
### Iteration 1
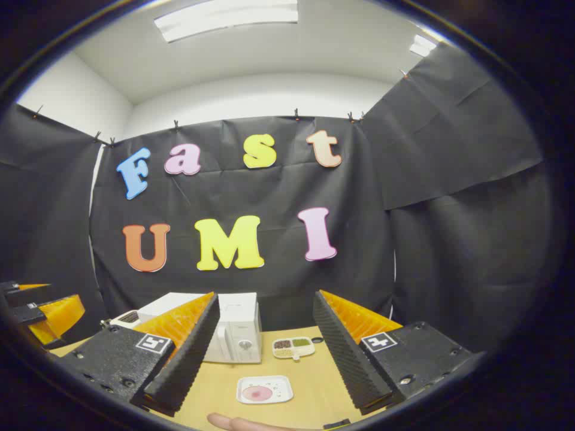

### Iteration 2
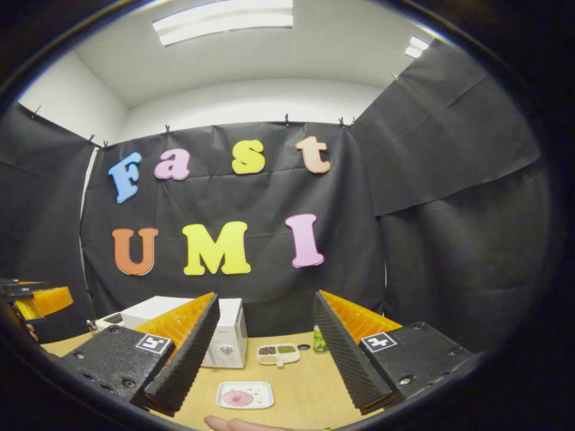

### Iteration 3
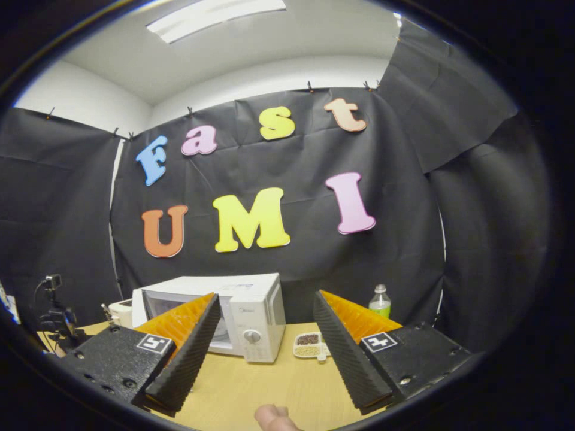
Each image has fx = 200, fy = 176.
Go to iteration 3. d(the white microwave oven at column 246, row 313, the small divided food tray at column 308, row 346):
27.3 centimeters
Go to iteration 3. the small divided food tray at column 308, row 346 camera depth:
46.1 centimeters
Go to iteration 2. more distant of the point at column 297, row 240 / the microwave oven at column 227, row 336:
The point at column 297, row 240
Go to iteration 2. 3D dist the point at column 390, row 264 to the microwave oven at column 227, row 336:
85.5 centimeters
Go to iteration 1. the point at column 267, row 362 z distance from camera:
50.0 centimeters
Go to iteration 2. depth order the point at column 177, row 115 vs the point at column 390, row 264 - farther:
The point at column 177, row 115
